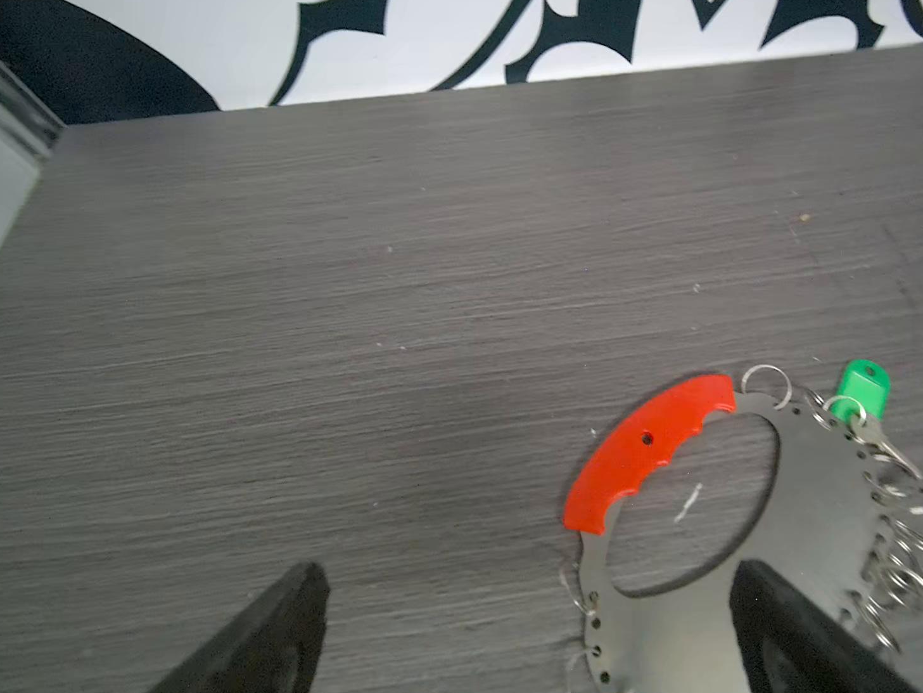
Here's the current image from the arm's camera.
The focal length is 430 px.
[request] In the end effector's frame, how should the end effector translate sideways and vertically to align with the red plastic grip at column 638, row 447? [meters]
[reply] Right by 0.060 m, down by 0.053 m
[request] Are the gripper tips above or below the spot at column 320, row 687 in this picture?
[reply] Above
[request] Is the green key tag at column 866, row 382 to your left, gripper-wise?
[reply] No
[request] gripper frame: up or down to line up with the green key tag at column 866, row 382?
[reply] Down
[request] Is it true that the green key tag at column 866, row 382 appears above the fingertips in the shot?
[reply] Yes
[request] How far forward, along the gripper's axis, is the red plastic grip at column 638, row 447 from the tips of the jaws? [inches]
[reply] About 4.4 in
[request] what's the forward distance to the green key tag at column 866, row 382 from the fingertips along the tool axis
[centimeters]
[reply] About 13.8 cm
